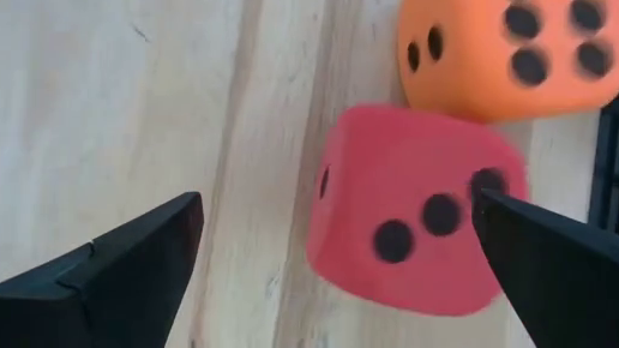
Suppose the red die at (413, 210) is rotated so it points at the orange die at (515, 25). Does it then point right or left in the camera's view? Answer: right
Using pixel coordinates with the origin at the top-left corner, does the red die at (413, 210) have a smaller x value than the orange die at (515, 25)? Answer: yes
